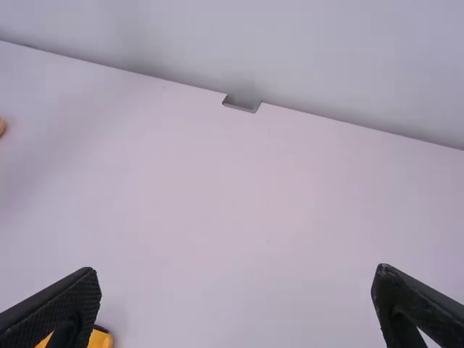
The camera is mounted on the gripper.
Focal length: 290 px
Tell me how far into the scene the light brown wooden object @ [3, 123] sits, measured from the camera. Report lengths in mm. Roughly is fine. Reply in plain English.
The camera sees the light brown wooden object @ [3, 123] at a depth of 491 millimetres.
